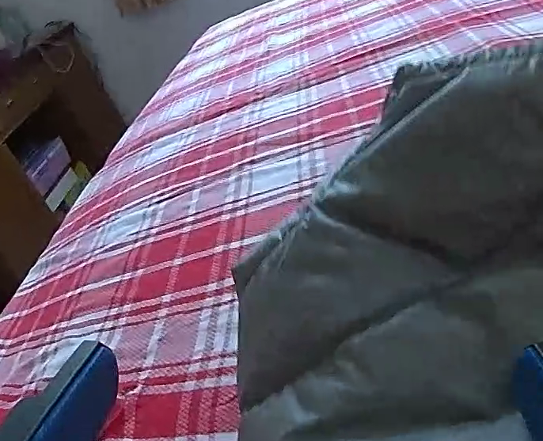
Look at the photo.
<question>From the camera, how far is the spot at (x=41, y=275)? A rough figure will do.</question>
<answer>19 in from the camera.</answer>
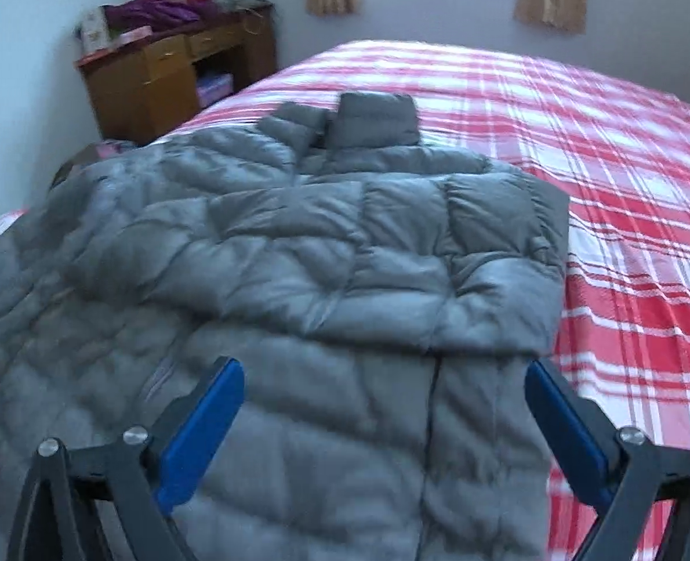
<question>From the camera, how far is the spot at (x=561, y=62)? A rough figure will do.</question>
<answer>54 in from the camera.</answer>
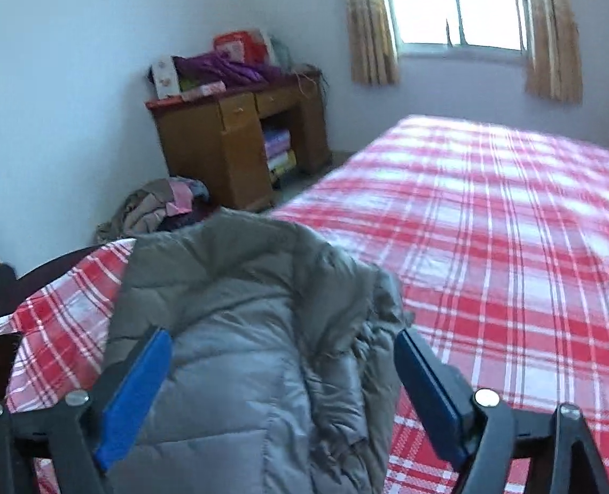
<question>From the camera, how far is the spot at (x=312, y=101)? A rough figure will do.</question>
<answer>83 in from the camera.</answer>
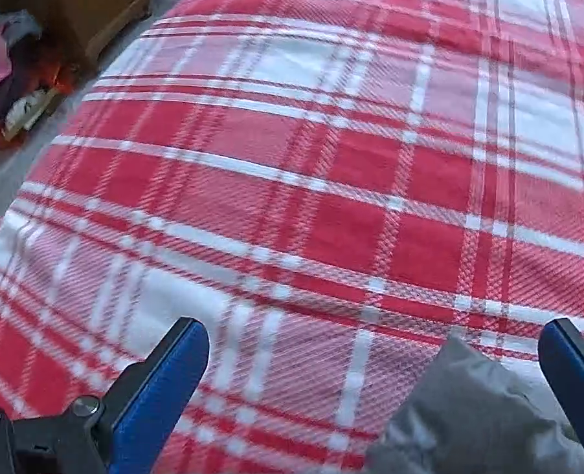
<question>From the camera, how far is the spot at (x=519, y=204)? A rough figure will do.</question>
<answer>7 in from the camera.</answer>
